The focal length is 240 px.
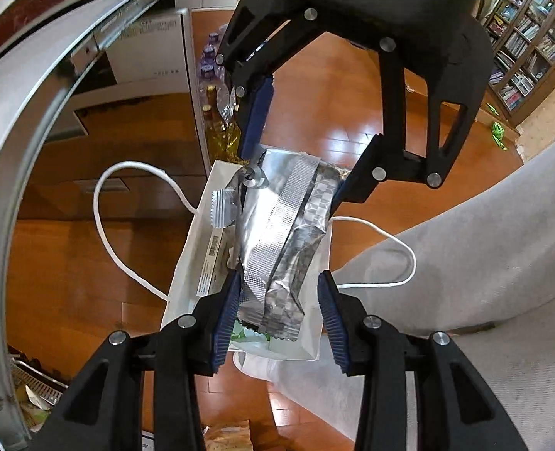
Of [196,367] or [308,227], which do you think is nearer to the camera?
[196,367]

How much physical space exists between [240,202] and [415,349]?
111 millimetres

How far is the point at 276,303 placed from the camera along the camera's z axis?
0.117m

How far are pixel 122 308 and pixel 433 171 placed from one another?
2.779 ft

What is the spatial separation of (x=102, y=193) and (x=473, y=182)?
1867 mm

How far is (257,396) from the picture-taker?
24.09 inches

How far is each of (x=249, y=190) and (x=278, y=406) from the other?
0.773 metres

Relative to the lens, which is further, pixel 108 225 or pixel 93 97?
pixel 108 225

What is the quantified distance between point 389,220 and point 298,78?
0.903 m

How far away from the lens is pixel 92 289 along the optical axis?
622 millimetres

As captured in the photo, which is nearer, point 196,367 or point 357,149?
point 196,367

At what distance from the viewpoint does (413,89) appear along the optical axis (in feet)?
3.447

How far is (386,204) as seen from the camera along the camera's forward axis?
93.3 cm

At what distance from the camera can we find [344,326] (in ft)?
0.258

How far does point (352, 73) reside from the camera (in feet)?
4.202

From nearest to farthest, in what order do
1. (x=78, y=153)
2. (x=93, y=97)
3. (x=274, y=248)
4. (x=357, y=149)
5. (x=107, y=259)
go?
(x=274, y=248) → (x=93, y=97) → (x=78, y=153) → (x=107, y=259) → (x=357, y=149)

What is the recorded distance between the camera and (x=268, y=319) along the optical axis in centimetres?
11.9

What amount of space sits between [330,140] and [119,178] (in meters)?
0.861

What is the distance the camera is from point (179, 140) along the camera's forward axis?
1.197 ft

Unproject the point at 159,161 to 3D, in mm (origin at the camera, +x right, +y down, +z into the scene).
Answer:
(-233, -126, 413)

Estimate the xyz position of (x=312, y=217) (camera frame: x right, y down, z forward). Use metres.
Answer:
(0.018, -0.004, 0.121)

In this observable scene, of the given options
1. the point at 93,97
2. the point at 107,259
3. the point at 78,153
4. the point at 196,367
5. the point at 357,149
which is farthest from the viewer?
the point at 357,149

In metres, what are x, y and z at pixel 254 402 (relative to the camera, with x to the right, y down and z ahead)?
(-0.073, 0.568, 0.602)
